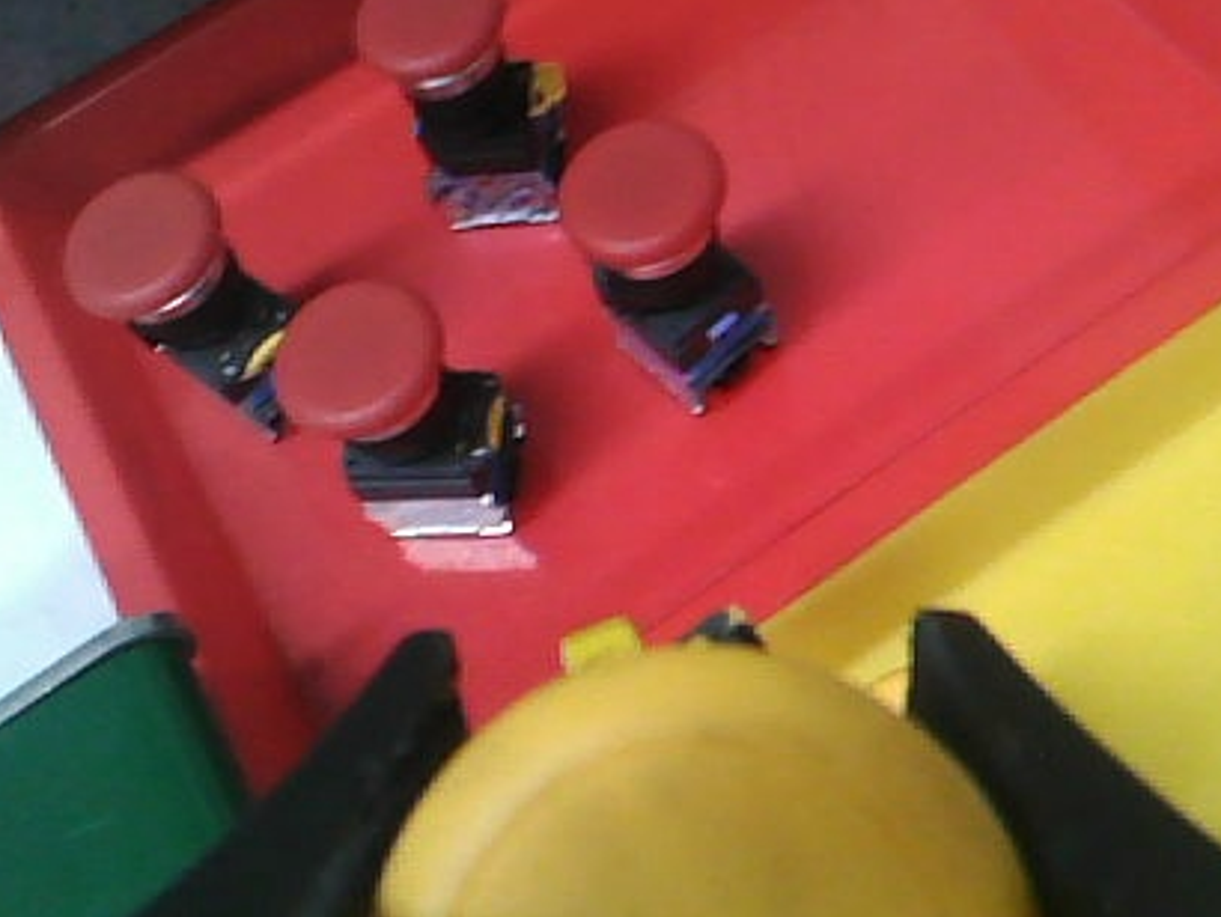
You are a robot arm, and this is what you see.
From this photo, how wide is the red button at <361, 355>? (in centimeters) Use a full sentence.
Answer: In reality, the red button at <361, 355> is 3.6 cm wide.
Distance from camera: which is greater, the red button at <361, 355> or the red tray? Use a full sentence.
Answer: Ranking the red button at <361, 355> and the red tray by depth, the farther comes out as the red tray.
